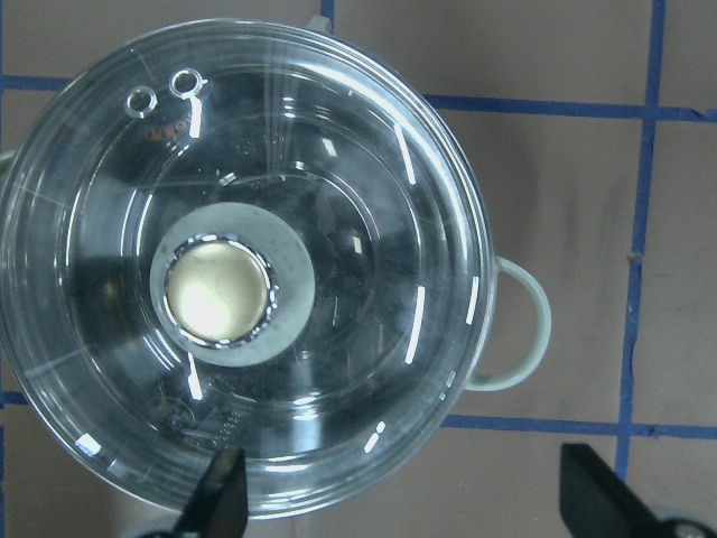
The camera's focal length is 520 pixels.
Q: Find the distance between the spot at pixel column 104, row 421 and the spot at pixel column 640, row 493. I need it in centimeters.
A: 38.6 centimeters.
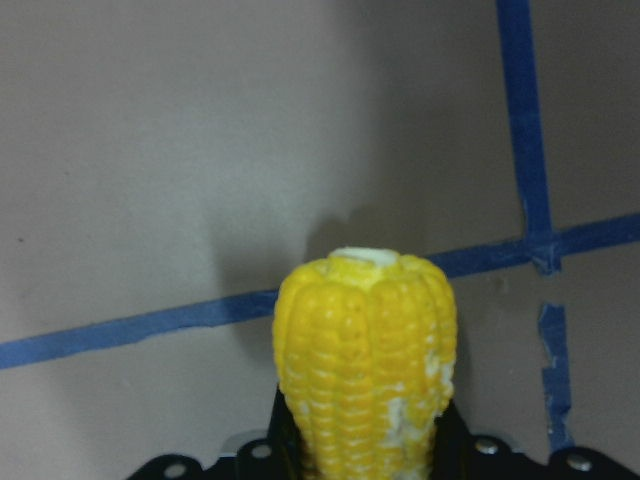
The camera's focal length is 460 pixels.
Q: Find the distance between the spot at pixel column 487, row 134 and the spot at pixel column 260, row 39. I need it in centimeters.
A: 8.6 centimeters.
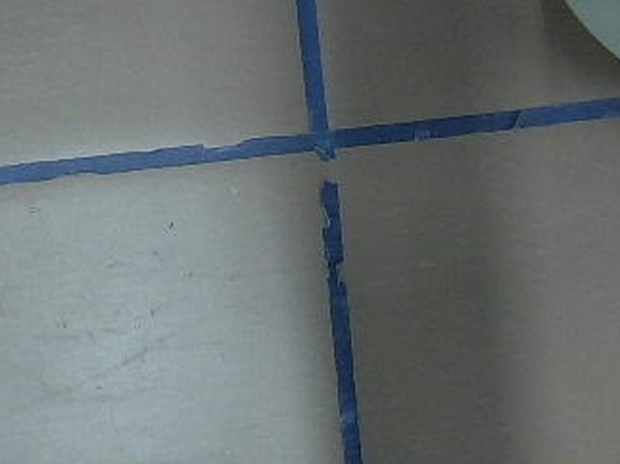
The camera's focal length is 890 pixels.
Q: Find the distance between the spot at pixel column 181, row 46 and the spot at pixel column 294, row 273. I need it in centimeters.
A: 13.4 centimeters.
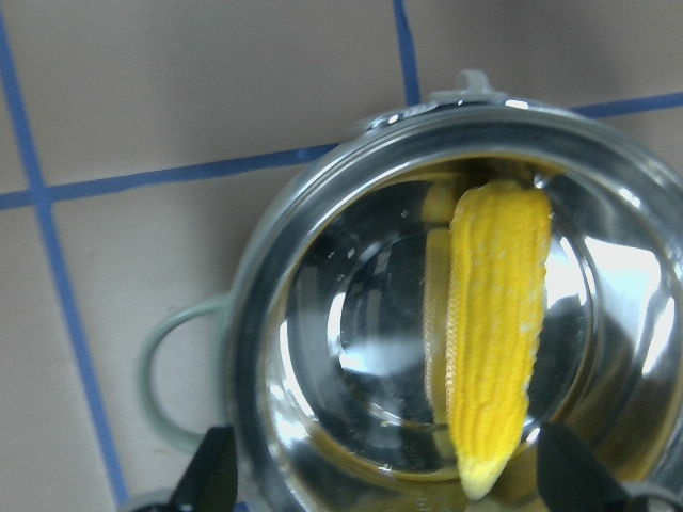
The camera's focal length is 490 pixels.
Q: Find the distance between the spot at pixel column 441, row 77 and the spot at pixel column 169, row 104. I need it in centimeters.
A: 18.2 centimeters.
